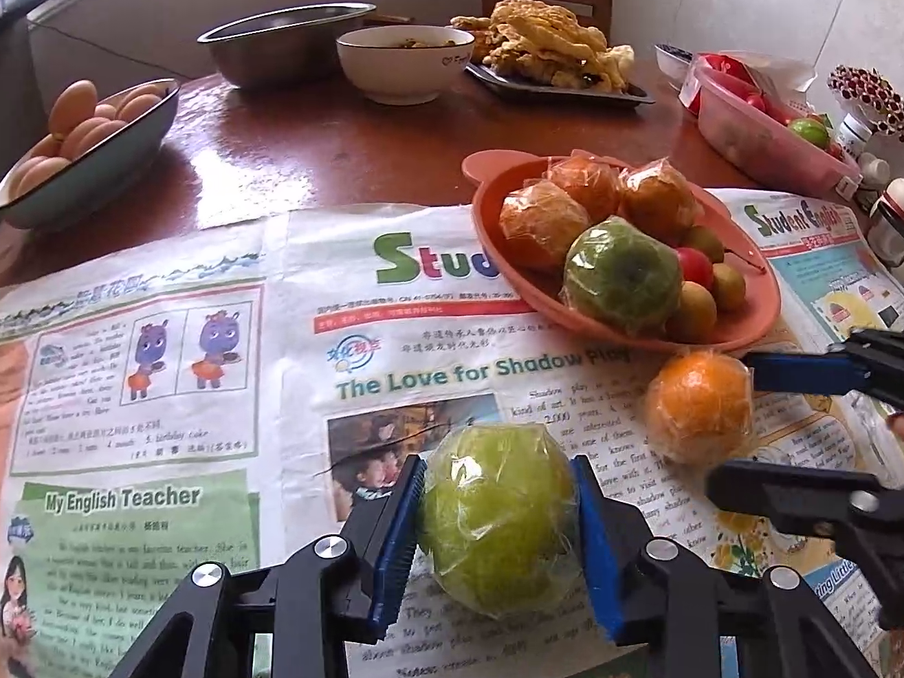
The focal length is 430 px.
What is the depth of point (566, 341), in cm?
16.6
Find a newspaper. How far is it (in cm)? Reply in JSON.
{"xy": [133, 399], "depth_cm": 12.1}
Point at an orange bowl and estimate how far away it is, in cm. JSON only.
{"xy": [500, 172], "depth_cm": 18.7}
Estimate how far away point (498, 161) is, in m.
0.197
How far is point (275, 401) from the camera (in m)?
0.133
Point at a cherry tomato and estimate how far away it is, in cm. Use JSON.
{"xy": [694, 263], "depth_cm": 17.2}
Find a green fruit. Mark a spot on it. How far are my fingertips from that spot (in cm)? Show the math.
Where the fingertips would meet: pixel (493, 480), depth ≈ 13.1 cm
Green fruit: pixel (500, 501), depth ≈ 8.9 cm
Ahead = object depth − fingertip depth = 8.9 − 13.1 = -4.2 cm
Right of the fingertips ≈ 0.2 cm
Down from the fingertips ≈ -0.6 cm
Total distance = √(ahead² + right² + down²) = √((-4.2)² + 0.2² + (-0.6)²) = 4.2 cm
